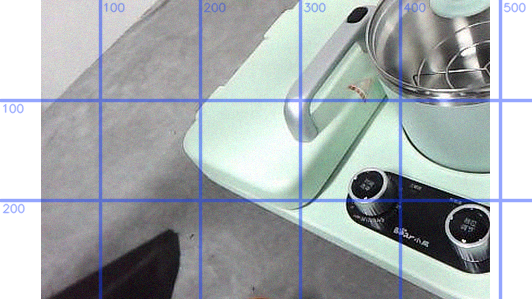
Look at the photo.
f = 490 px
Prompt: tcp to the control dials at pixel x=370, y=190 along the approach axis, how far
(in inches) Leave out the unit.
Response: 8.9

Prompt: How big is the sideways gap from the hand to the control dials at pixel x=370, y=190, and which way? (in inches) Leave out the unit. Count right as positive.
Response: 1.1

